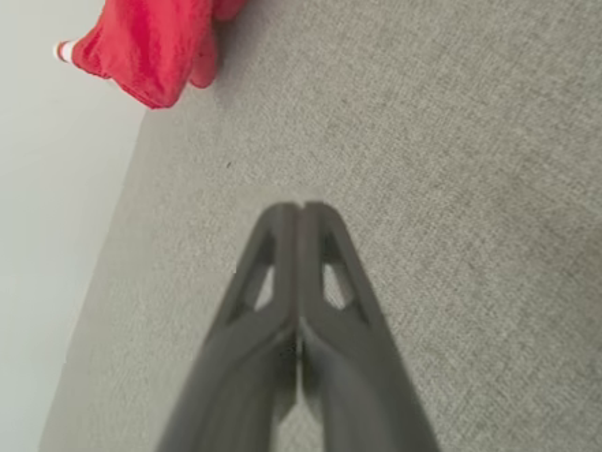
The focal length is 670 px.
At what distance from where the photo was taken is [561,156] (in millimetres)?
153

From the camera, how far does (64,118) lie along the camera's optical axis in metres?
0.598

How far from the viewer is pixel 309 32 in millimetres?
270

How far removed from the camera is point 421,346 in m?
0.183

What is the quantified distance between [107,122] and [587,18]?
522mm

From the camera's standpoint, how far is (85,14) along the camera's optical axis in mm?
547

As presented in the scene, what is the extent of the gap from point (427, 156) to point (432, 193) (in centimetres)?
1.1

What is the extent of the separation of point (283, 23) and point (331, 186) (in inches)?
3.87

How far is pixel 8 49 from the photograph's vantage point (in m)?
0.549

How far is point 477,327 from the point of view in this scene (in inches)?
6.63

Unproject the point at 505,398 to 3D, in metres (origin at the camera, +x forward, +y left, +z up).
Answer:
(0.158, -0.047, -0.039)

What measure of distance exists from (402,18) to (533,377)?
12.0 centimetres

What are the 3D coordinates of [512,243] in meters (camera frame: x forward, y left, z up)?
(0.162, -0.051, -0.004)

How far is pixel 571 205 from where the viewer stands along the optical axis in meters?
0.150

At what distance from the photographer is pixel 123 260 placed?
1.420ft

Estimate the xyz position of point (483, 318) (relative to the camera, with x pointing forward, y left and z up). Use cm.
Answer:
(16.6, -4.4, -2.2)
